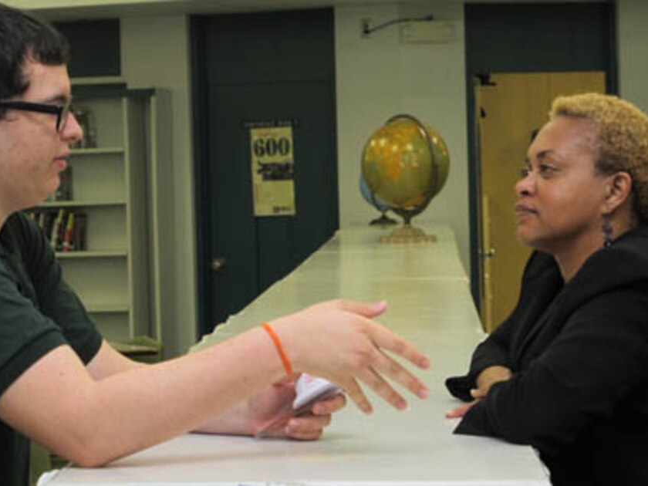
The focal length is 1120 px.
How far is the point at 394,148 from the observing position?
4.67 meters

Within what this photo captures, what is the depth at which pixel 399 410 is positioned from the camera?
4.49 ft

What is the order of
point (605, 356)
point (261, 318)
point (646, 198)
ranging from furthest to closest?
1. point (261, 318)
2. point (646, 198)
3. point (605, 356)

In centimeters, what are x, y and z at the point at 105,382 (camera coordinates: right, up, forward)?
(-24, -15, 124)

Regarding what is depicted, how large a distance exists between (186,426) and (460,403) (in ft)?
1.69

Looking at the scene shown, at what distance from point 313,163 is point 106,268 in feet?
5.53

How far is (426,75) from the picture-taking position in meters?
7.83

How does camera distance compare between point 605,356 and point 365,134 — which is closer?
point 605,356

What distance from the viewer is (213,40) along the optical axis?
811 centimetres

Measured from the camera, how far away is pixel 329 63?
7.99 m

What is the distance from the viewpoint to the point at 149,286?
325 inches

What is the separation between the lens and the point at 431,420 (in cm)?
150

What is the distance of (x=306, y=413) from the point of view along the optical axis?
137 cm

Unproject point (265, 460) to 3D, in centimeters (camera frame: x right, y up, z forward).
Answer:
(-6, -24, 125)

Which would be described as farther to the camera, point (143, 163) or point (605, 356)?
point (143, 163)

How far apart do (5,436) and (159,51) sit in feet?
22.3

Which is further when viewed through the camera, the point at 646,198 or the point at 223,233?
the point at 223,233

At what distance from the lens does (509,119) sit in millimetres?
7897

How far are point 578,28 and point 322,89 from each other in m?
1.86

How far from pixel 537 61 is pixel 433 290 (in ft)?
17.5

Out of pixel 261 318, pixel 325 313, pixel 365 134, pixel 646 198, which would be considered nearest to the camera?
pixel 325 313

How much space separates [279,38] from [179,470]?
7082 millimetres

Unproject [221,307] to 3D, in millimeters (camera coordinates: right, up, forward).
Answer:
(-757, -477, 8286)
